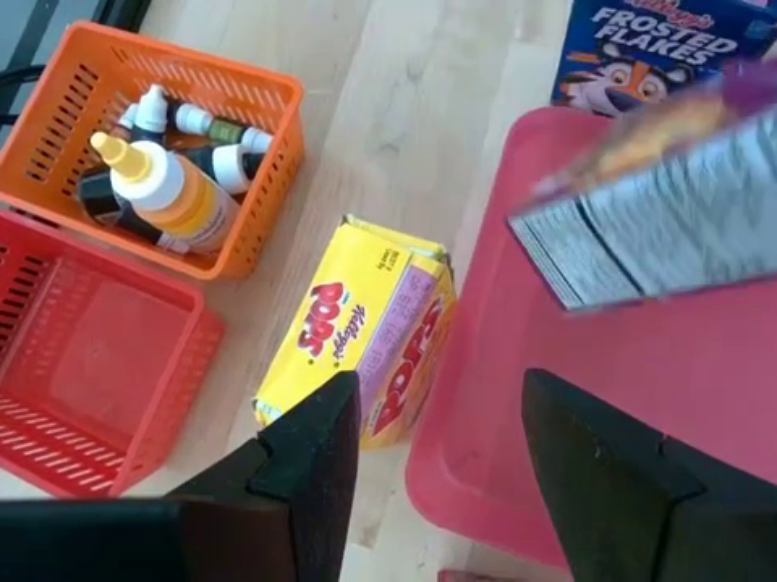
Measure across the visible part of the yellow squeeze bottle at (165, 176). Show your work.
Real size ≈ 3.1 cm
Opposite edges: (140, 215), (180, 156)
Size in the image = √((180 − 140)² + (215 − 156)²) = 71 px
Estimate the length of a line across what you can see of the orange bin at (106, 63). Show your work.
Real size ≈ 15.0 cm
Opposite edges: (32, 95), (286, 194)
Size in the image = √((286 − 32)² + (194 − 95)²) = 273 px
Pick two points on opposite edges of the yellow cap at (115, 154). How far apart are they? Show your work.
Real size ≈ 2.5 cm
Opposite edges: (91, 141), (147, 173)
Size in the image = √((147 − 91)² + (173 − 141)²) = 64 px
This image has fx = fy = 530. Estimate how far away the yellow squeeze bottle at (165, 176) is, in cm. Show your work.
Depth = focal length × real size ÷ size in the image = 530 × 3.1 ÷ 71 = 23.1 cm
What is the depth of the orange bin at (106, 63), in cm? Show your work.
Depth = focal length × real size ÷ size in the image = 530 × 15.0 ÷ 273 = 29.1 cm
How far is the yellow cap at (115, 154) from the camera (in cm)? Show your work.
Depth = focal length × real size ÷ size in the image = 530 × 2.5 ÷ 64 = 20.7 cm
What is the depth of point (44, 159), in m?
0.30
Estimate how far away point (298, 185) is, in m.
0.32
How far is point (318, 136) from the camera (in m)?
0.32
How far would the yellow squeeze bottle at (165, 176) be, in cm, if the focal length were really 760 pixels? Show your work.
Depth = focal length × real size ÷ size in the image = 760 × 3.1 ÷ 71 = 33.2 cm
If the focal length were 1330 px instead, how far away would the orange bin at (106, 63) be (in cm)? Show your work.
Depth = focal length × real size ÷ size in the image = 1330 × 15.0 ÷ 273 = 73.1 cm
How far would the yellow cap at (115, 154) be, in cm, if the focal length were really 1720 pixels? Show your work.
Depth = focal length × real size ÷ size in the image = 1720 × 2.5 ÷ 64 = 67.2 cm
